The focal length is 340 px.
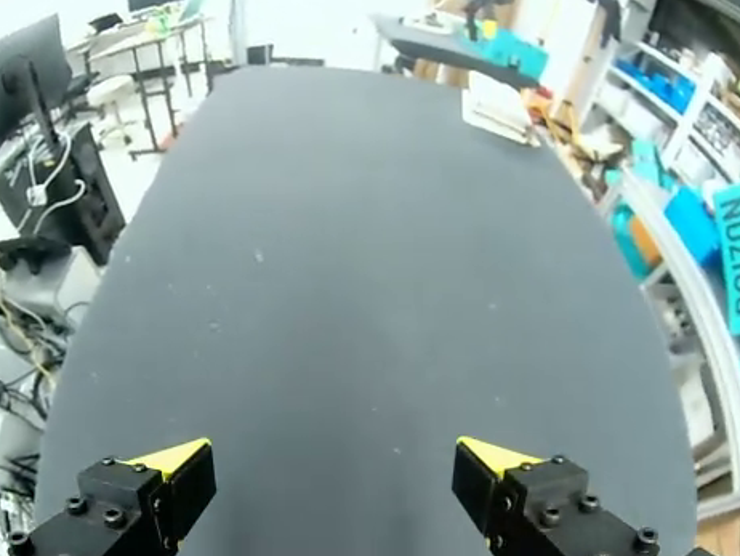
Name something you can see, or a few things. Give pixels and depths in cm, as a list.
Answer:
- bag [503,111]: 57.1 cm

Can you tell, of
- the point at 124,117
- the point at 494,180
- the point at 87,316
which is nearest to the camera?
the point at 87,316

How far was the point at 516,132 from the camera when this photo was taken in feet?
1.951

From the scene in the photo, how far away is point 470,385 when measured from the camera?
257 millimetres

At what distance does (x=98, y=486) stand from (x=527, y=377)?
30.6 centimetres

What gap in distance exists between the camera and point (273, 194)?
357 millimetres

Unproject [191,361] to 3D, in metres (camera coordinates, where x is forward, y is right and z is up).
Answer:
(0.224, -0.133, -0.060)

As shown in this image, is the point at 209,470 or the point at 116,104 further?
the point at 116,104

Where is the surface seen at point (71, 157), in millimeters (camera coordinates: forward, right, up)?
(813, -1040, 484)

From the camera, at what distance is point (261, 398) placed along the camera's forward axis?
0.220 meters

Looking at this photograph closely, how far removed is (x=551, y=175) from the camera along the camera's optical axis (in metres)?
0.547

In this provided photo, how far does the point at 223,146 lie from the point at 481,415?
0.440m

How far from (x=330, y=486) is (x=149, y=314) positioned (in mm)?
200

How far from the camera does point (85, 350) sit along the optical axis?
0.206 m

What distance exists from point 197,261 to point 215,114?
337 mm

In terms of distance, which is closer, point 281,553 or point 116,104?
point 281,553

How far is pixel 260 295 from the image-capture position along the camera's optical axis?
27.3 cm

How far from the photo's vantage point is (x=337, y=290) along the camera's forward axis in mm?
290
